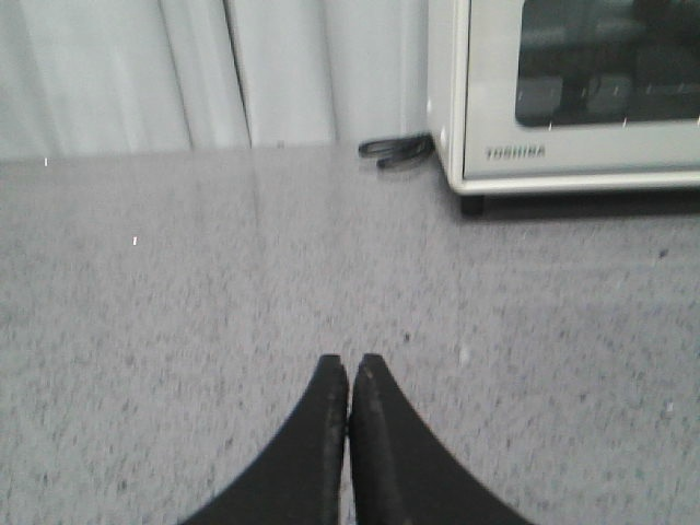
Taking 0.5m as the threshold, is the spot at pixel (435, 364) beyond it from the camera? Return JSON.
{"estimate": false}
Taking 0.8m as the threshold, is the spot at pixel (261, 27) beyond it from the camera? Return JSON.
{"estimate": false}
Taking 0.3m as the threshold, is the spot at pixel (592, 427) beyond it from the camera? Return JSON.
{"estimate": false}
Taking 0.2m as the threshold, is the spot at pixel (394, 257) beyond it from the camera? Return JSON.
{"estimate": true}
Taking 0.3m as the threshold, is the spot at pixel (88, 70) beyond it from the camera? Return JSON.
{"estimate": true}
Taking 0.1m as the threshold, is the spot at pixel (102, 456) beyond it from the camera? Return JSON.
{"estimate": true}
